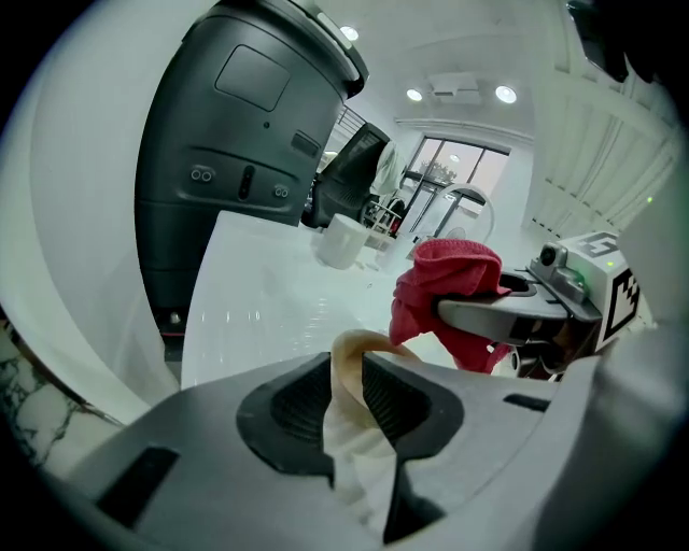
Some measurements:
What's the depth to the spot seen at [247, 163]? Answer in inches. Return JSON.
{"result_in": 13.1}
Farther one, the white mug seen at [342, 240] or the spot at [254, 351]? Return JSON.
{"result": "white mug seen at [342, 240]"}
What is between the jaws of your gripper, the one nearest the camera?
A pale cream, soft-looking item that looks like fabric is between the black jaws.
Less than 5 inches between the lens and the spot at [207, 180]? Return JSON.
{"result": false}
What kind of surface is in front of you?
A glossy white tabletop or counter
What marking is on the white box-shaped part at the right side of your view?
Black-and-white square marker patterns
